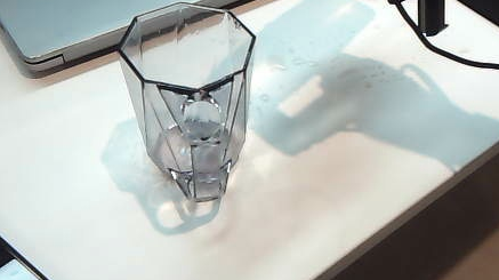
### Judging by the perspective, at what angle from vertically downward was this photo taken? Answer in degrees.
39°

